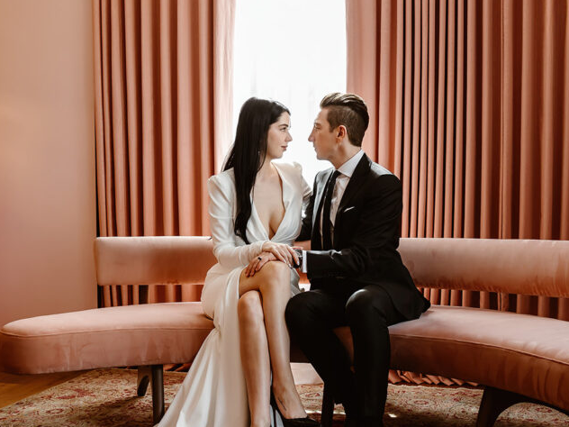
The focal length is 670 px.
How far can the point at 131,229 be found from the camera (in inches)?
143

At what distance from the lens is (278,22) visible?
3.49m

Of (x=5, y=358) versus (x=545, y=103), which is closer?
(x=5, y=358)

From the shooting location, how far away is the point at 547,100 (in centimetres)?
291

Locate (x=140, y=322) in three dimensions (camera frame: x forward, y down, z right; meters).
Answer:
(2.43, 0.39, -0.51)

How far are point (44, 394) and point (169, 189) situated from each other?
1.14 m

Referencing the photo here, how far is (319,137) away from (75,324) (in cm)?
108

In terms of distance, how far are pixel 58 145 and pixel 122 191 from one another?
0.49 meters

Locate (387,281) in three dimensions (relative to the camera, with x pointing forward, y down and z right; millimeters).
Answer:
(2320, 237, 361)

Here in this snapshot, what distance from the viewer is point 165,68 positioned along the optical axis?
3.53 metres

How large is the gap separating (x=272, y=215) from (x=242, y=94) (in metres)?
1.18

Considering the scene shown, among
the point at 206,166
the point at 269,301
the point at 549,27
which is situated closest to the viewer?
the point at 269,301

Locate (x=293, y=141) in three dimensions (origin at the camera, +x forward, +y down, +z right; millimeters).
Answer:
(3472, -369, 51)

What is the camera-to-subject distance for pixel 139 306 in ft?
9.15

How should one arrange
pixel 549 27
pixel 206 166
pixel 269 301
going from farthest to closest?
pixel 206 166 → pixel 549 27 → pixel 269 301

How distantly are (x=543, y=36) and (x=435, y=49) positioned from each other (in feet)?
1.63

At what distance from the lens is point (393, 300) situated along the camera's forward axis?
87.7 inches

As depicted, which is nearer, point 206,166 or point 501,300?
point 501,300

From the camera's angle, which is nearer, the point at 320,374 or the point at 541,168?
the point at 320,374

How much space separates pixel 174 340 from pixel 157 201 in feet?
4.44

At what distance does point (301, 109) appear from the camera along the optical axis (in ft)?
11.2

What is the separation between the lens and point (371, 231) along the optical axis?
2304 mm

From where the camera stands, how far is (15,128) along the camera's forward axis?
3.84 metres
